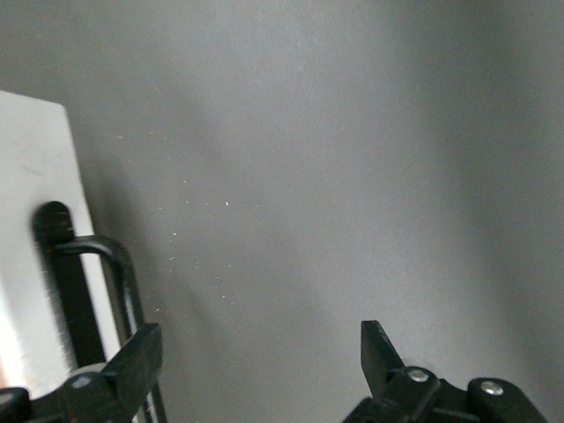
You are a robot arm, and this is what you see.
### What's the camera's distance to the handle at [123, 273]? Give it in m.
About 0.216 m.

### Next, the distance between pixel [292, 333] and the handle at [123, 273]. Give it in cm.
I'd say 20.7 cm.

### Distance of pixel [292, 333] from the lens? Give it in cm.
36.6 cm.

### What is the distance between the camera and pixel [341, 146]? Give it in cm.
Pixel [341, 146] sits about 32.9 cm away.

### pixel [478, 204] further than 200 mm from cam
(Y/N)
Y

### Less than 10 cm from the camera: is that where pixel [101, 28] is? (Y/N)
N

